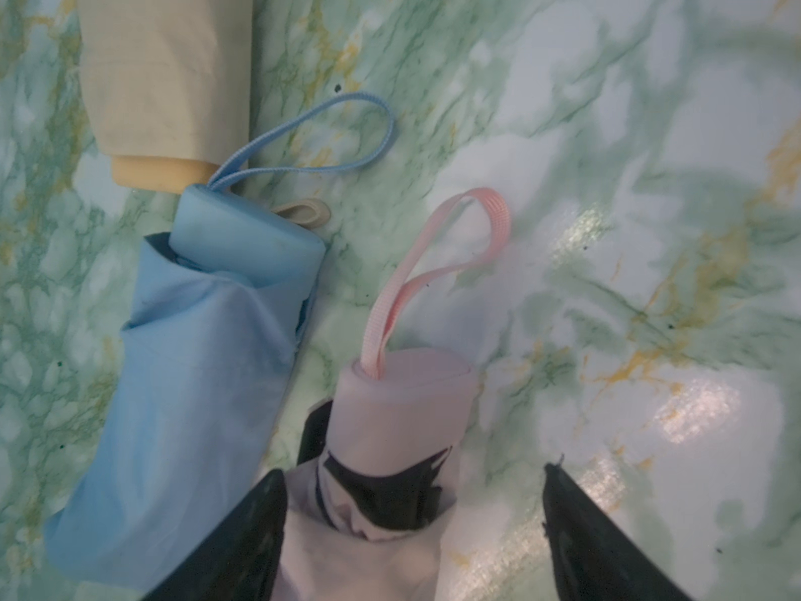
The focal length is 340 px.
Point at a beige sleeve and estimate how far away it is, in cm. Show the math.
Position in the image: (165, 77)
Endpoints: (82, 97), (250, 97)
Span in pixels = 250 - 82 = 168 px
Real span ~ 6.5 cm
Depth = focal length * real span / span in pixels = 340 * 6.5 / 168 = 13.2 cm
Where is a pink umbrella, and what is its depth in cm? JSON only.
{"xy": [403, 412], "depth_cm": 8.9}
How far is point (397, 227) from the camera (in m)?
0.137
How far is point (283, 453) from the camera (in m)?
0.161
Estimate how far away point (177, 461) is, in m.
0.128
